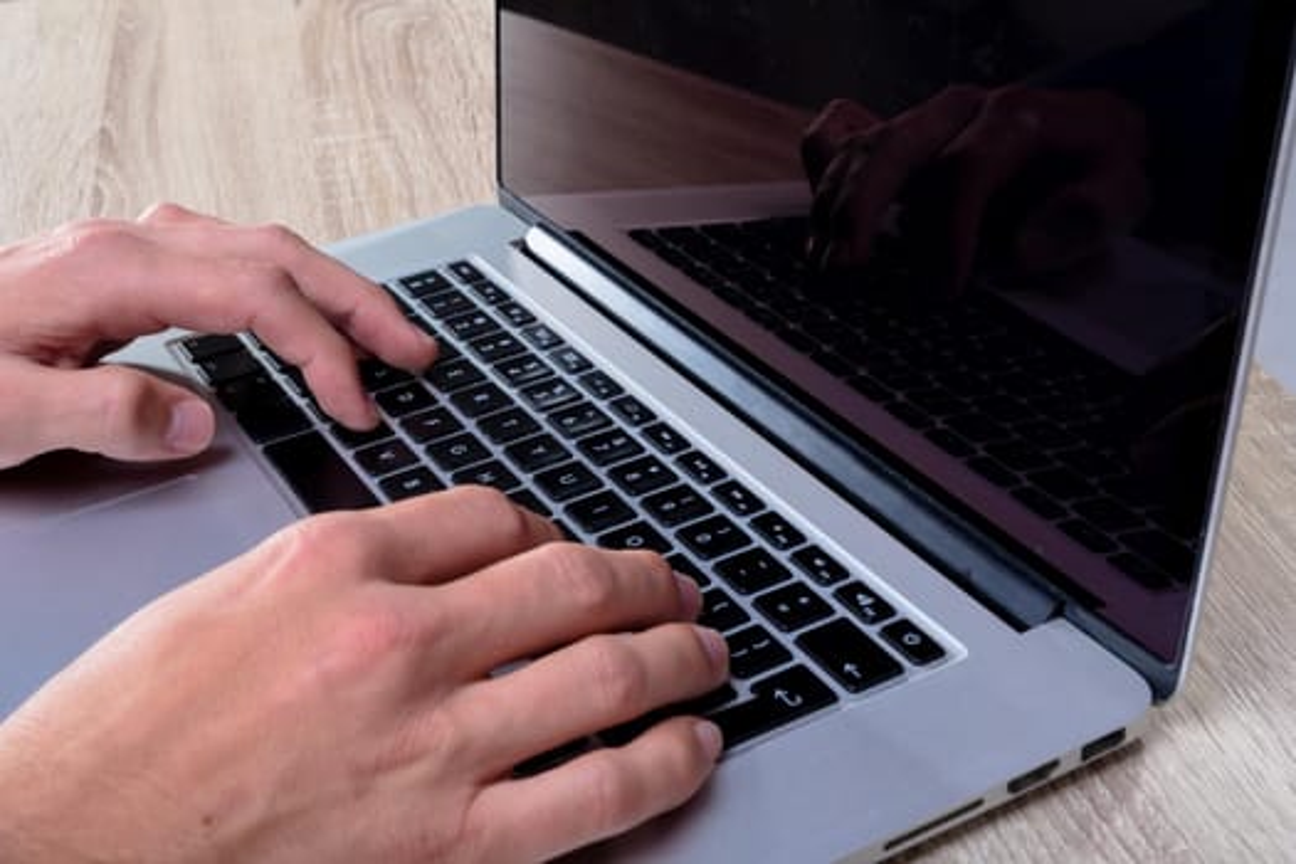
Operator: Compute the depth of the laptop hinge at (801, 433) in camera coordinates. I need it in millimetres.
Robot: 653 mm
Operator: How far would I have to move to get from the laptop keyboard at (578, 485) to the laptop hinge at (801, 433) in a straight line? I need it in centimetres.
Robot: 7.0 cm
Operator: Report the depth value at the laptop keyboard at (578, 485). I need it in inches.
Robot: 25.2 in
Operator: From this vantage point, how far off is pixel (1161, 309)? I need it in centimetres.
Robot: 51.5 cm
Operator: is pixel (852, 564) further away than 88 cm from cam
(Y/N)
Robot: N
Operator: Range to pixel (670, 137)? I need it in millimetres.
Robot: 698 mm
